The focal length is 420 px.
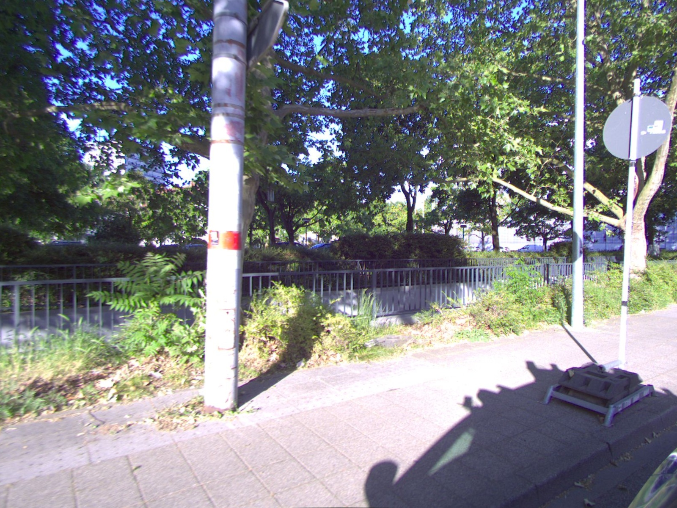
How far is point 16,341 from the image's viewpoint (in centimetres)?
820

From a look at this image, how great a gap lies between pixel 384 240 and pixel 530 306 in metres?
7.26

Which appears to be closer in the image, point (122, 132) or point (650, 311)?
point (122, 132)

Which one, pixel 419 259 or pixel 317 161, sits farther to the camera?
pixel 419 259

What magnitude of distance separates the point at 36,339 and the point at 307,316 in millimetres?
6169

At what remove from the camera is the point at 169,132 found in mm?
4636

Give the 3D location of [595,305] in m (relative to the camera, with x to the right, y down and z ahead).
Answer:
(5.24, 1.01, 8.49)

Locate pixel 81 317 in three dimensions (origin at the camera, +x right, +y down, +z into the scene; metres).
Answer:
(-2.67, 0.64, 4.41)

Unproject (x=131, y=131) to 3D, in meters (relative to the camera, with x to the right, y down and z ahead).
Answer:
(-2.49, -1.42, 5.07)

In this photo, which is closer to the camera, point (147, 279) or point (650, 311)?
point (147, 279)

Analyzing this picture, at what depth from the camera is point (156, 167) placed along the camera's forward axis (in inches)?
446

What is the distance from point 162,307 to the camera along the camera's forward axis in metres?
4.48

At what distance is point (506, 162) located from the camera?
268 inches

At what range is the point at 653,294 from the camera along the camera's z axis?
32.4 ft

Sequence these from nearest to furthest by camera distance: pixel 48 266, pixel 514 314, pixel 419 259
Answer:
pixel 514 314 → pixel 48 266 → pixel 419 259

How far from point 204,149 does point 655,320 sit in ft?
28.6

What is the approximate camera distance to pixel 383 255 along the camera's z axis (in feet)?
48.4

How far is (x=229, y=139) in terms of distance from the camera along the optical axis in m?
4.39

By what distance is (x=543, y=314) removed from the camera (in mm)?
7683

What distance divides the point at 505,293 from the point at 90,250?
9.14 m

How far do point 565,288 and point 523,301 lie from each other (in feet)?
4.74

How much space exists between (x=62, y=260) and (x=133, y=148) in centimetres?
563

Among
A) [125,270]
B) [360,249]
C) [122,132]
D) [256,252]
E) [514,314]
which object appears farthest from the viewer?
[360,249]
